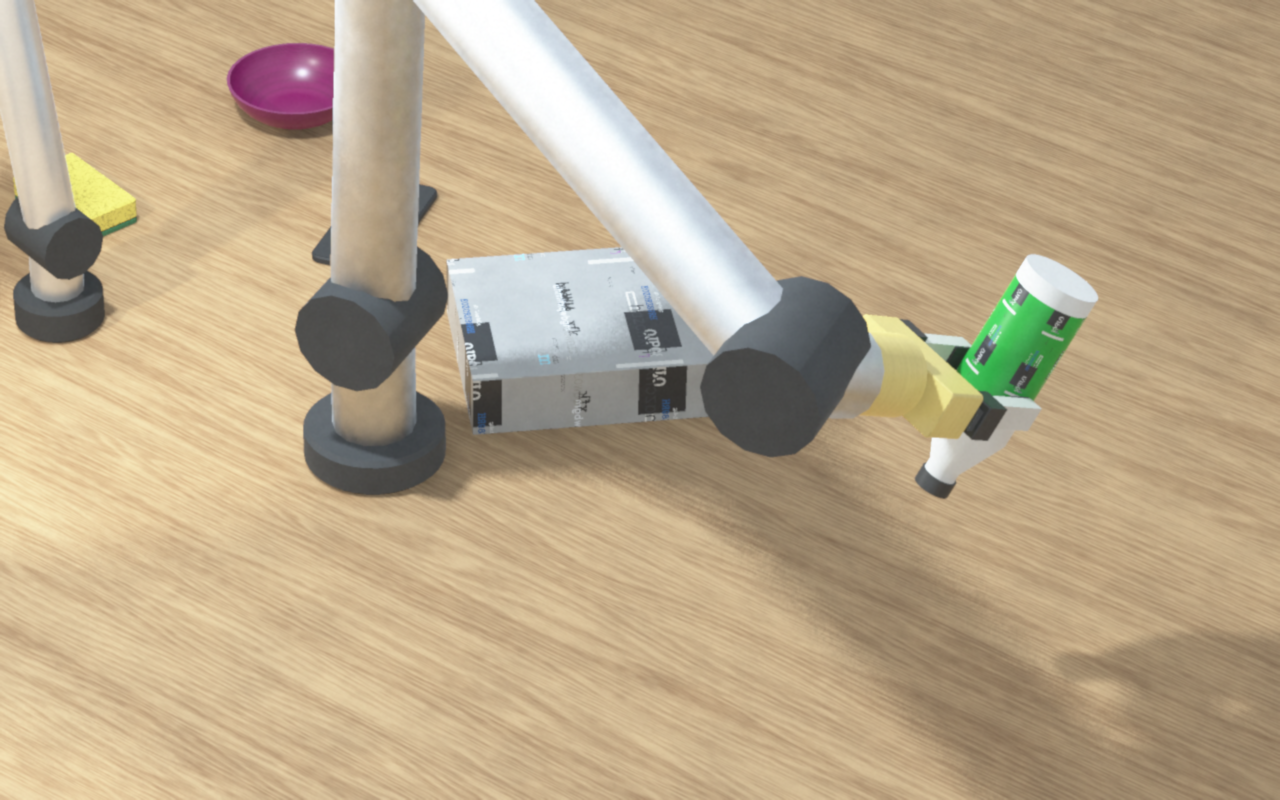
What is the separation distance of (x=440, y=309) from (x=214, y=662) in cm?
36.5

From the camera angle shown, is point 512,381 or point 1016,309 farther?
point 512,381

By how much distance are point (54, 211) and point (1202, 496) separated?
3.323ft

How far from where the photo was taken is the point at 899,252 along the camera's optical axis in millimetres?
3550

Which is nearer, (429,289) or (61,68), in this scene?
(429,289)

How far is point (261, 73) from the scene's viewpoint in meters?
3.741

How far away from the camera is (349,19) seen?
2.993 metres

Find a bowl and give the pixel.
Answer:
[285,85]

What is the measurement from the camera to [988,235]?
3576 millimetres

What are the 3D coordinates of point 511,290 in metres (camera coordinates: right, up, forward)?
(-0.113, 0.096, 3.383)

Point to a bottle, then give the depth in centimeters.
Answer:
[1013, 357], 292.5 centimeters

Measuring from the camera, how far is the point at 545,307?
336.3 centimetres

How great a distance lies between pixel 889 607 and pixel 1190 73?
911mm

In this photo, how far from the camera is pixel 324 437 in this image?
10.632ft

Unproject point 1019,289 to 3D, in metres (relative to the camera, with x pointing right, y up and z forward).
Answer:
(0.287, 0.083, 2.920)

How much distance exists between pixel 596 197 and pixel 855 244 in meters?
0.777

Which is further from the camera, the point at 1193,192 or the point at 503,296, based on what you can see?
the point at 1193,192

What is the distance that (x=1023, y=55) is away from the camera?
3839mm

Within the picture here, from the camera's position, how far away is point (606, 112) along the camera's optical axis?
282.8 centimetres
